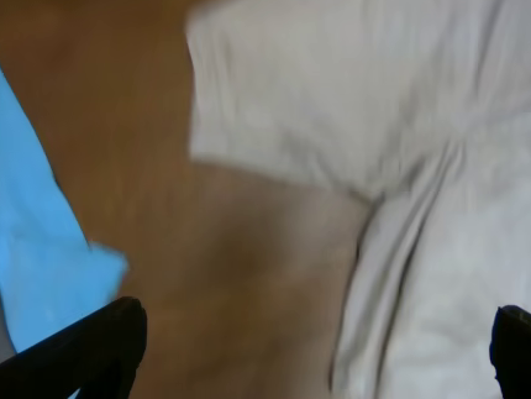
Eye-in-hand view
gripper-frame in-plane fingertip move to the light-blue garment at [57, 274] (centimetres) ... left by 27.4, then down by 20.0
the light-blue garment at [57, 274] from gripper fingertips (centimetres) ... 42.4
